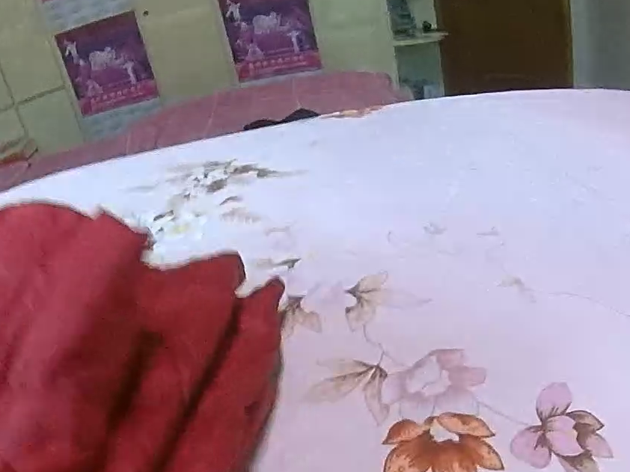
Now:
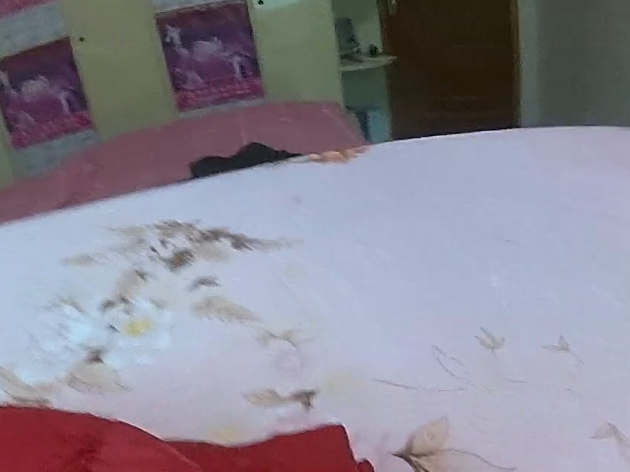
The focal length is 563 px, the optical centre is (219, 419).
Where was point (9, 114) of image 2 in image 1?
[77, 83]
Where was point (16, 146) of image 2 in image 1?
[85, 112]
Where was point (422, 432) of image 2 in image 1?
[365, 278]
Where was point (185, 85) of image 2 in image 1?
[245, 57]
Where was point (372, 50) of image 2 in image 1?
[426, 26]
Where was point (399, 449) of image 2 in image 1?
[346, 287]
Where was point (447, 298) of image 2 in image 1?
[408, 203]
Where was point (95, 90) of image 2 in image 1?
[159, 61]
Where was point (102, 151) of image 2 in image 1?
[166, 116]
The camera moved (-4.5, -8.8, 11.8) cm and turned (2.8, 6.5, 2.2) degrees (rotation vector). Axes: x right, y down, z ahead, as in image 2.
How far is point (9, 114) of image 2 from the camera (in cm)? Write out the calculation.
Match in image 1: (77, 83)
Lens distortion: too large to triangulate
Estimated depth ≈ 207.1 cm
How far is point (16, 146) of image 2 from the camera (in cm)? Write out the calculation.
Match in image 1: (85, 112)
Lens distortion: too large to triangulate
Estimated depth ≈ 217.5 cm
